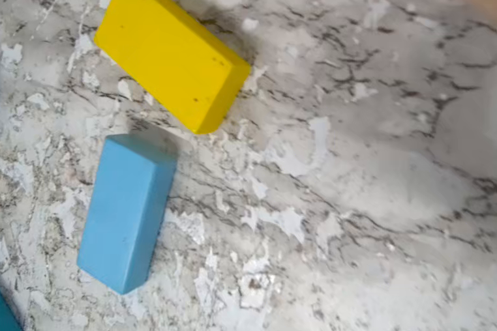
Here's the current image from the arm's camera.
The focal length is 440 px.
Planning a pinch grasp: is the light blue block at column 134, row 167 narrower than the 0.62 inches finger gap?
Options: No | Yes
No
